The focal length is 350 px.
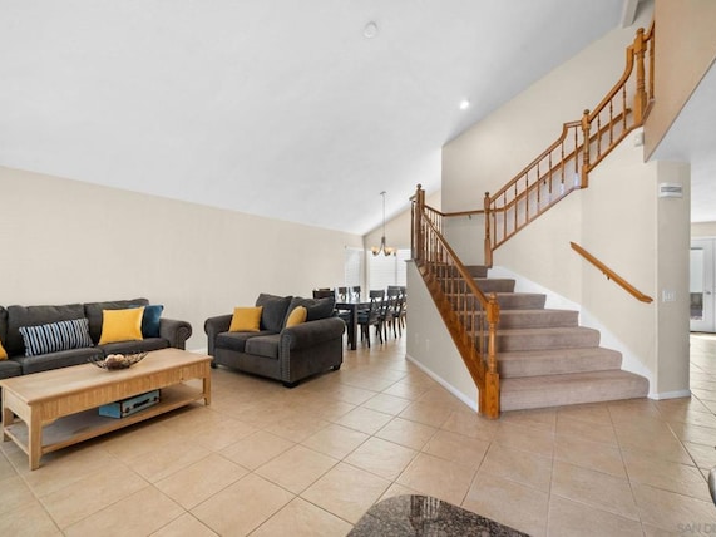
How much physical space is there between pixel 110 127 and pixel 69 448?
2.98 metres

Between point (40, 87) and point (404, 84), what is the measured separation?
12.6 ft

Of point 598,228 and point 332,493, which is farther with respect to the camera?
point 598,228

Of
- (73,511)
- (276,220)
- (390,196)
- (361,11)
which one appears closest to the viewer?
(73,511)

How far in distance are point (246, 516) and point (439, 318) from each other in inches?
108

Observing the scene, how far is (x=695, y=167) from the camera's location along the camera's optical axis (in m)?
3.63

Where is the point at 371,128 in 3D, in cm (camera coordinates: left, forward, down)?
(-22, 532, -215)

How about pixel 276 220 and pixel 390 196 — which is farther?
pixel 390 196

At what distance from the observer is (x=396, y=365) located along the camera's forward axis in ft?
15.7

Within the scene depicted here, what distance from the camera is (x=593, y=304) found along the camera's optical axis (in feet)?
13.2

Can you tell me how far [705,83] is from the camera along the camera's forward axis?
221cm

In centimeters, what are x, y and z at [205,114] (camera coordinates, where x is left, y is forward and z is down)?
(168, 388, -169)

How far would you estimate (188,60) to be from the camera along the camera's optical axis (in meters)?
3.21

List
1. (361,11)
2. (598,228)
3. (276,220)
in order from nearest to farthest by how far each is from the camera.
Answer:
1. (361,11)
2. (598,228)
3. (276,220)

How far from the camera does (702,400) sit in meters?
3.36

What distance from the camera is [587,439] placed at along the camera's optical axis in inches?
104

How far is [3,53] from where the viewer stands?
8.82 feet

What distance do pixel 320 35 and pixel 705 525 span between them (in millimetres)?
4587

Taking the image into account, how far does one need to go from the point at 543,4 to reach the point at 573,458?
200 inches

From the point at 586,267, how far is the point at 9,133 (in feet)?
20.6

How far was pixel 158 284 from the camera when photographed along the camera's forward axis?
504cm

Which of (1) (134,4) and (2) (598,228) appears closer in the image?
(1) (134,4)

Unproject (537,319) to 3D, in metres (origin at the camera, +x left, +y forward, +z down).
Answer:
(-2.19, 4.13, 0.62)
